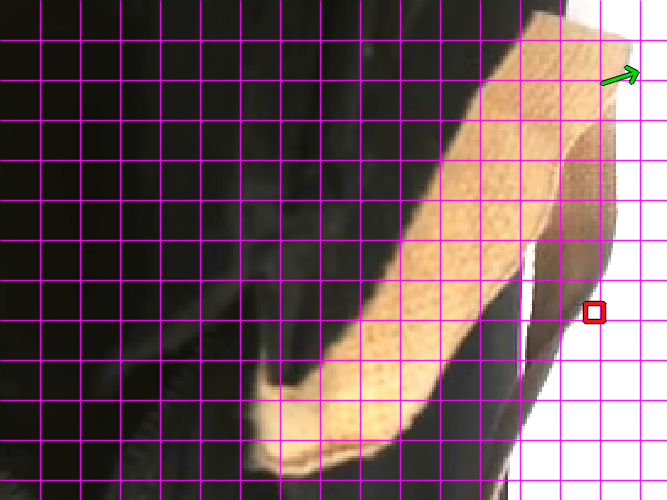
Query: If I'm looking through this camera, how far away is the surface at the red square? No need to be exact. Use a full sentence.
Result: The surface at the red square lies at roughly 46 centimetres from the camera.
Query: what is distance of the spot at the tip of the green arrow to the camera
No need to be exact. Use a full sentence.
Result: The depth of the spot at the tip of the green arrow is 31 centimetres.
